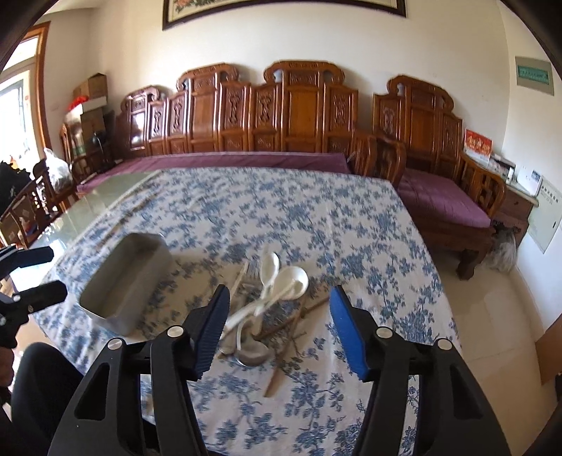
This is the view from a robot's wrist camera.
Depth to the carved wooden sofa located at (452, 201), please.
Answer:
81.8 centimetres.
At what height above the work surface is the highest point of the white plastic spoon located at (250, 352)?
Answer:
2.6 centimetres.
